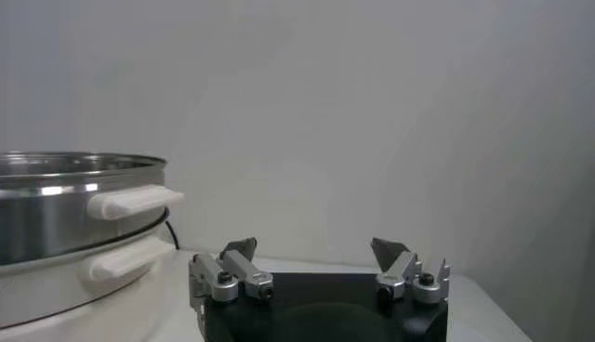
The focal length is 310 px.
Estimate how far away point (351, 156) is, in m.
0.603
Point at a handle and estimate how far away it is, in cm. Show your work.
Location: (123, 203)
Edge pixels: (87, 209), (182, 194)
Apparent span = √((182 - 87)² + (209 - 194)²) = 96 px
Actual span ≈ 9.5 cm
Distance from the camera = focal length × actual span / apparent span = 310 × 9.5 / 96 = 30.7 cm
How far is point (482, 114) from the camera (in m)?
0.560
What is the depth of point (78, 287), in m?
0.288
